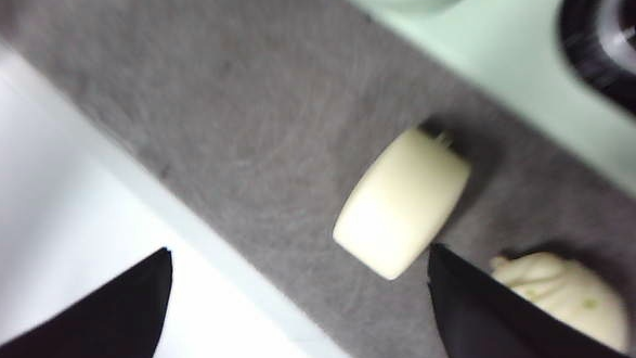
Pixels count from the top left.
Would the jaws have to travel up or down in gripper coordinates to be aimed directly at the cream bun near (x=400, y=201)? Down
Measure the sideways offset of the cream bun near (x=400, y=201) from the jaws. Right 4.1 cm
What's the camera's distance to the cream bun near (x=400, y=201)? 20.1 cm
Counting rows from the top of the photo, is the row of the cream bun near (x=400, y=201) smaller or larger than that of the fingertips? Smaller
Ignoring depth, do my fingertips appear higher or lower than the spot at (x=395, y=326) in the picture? Higher
